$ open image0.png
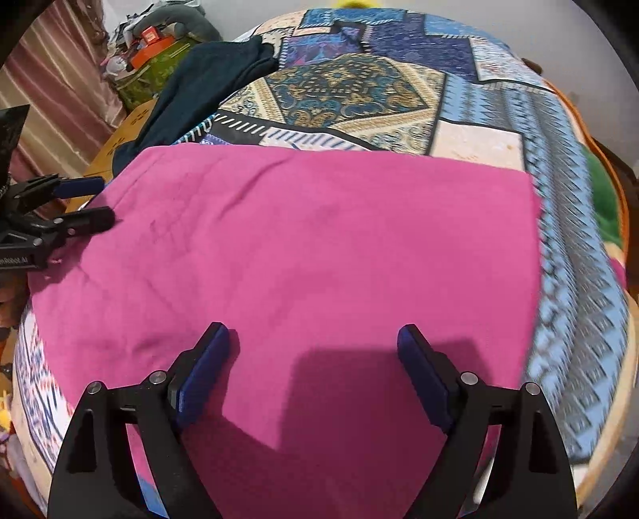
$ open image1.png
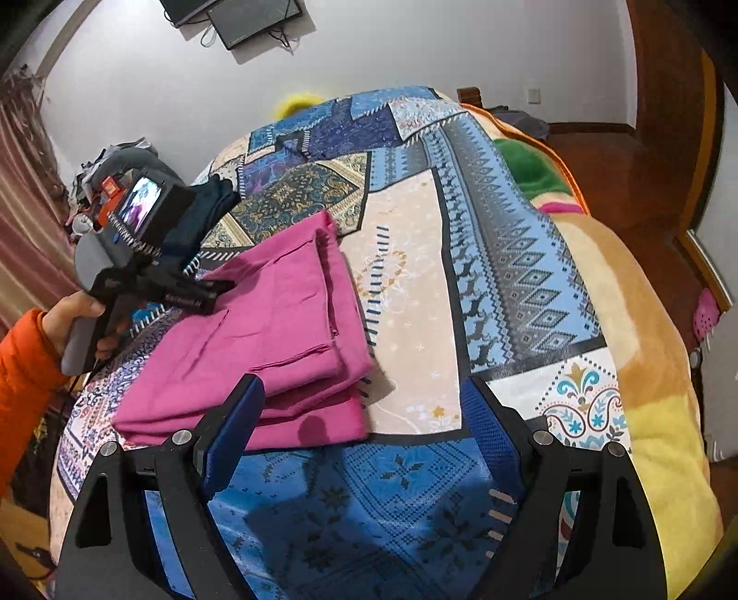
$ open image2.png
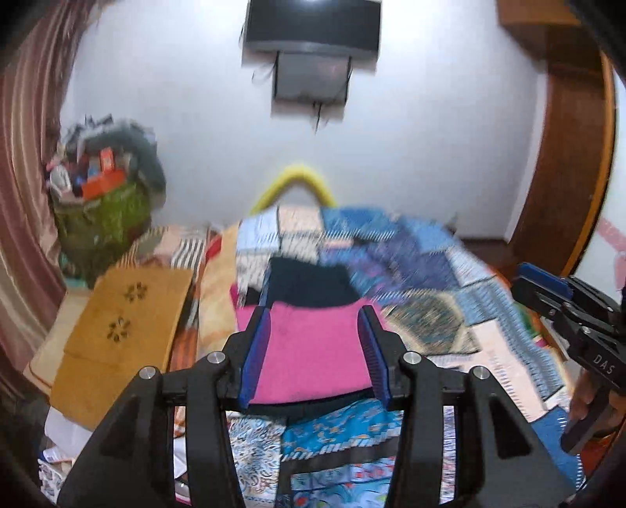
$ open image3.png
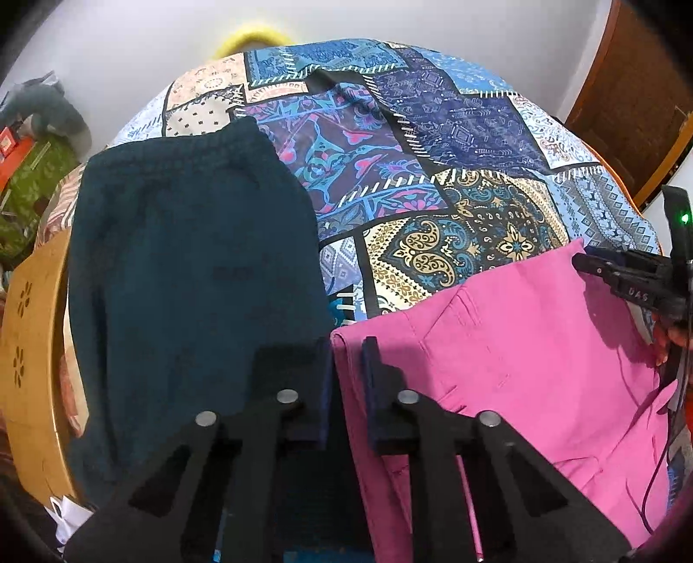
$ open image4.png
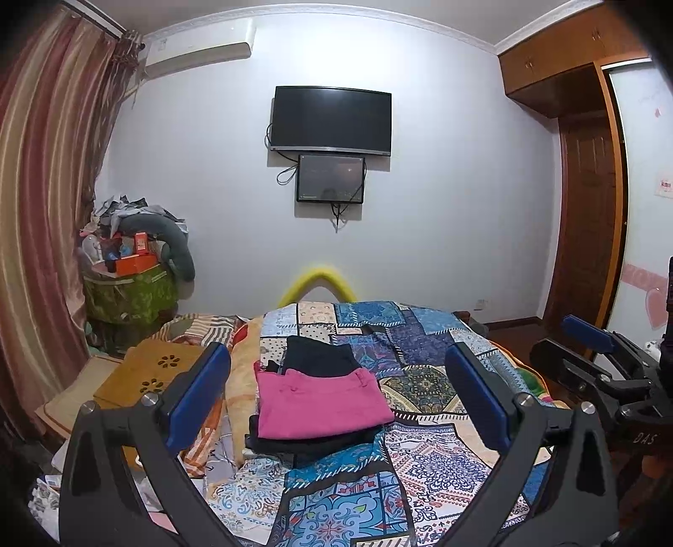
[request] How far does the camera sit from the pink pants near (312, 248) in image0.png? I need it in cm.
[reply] 13.1 cm
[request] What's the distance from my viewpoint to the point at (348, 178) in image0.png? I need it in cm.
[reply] 16.1 cm
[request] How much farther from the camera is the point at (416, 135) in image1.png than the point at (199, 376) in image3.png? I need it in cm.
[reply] 27.1 cm
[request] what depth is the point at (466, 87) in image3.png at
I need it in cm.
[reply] 29.4 cm
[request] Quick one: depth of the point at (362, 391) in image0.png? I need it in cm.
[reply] 9.3 cm
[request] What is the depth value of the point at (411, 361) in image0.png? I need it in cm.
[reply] 8.9 cm
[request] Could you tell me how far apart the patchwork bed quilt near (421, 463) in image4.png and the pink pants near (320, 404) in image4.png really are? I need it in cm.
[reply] 23.1 cm
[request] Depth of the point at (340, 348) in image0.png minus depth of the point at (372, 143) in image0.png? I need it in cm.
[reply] -9.8 cm
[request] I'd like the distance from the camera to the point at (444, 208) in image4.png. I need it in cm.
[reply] 166.2 cm
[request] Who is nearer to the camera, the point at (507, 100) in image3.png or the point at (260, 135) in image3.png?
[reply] the point at (260, 135) in image3.png
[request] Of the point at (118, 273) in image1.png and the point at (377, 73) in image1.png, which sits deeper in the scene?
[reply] the point at (377, 73) in image1.png
